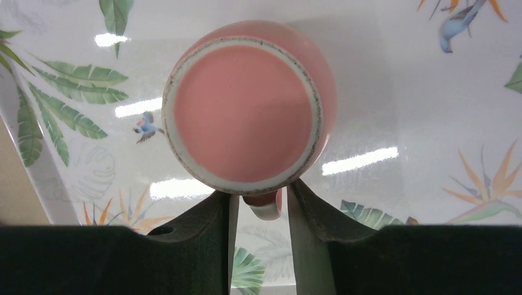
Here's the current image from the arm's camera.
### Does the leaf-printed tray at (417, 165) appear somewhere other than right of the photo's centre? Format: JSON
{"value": "no"}

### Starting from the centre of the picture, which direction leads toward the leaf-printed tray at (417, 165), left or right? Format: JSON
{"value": "right"}

